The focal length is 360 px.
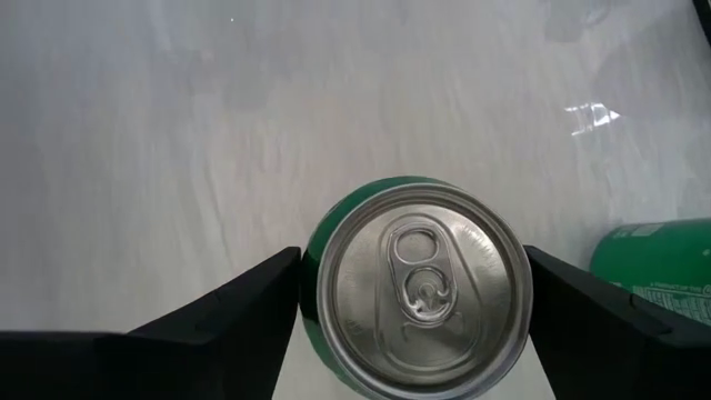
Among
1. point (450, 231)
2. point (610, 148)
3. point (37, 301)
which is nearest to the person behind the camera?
point (450, 231)

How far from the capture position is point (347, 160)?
20.7 cm

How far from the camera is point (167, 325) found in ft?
0.201

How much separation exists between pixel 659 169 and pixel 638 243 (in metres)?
0.066

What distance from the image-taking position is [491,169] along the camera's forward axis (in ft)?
0.689

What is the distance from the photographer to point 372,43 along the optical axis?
0.700ft

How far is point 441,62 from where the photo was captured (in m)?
0.214

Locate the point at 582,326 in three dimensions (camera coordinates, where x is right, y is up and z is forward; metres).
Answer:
(0.045, -0.024, 0.071)

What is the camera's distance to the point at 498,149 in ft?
0.694

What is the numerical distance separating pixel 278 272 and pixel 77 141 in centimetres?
18.7

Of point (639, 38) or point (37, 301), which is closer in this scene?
point (37, 301)

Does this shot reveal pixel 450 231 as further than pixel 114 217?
No

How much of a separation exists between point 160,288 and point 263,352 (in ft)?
0.483

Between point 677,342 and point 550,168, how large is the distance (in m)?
0.175

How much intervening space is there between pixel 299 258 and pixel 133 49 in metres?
0.187

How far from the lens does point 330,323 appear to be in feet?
0.273

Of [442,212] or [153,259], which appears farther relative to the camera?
[153,259]

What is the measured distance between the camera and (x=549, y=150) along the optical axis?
0.213 meters

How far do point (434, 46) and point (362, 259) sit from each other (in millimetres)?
174

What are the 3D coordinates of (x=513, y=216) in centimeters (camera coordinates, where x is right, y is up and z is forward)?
(9.0, -0.7, 20.8)

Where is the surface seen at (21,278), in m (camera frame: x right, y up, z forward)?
(-0.182, -0.040, 0.192)

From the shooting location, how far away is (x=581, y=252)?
0.209 m

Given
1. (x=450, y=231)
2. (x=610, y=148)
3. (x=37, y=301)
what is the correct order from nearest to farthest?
(x=450, y=231) < (x=37, y=301) < (x=610, y=148)
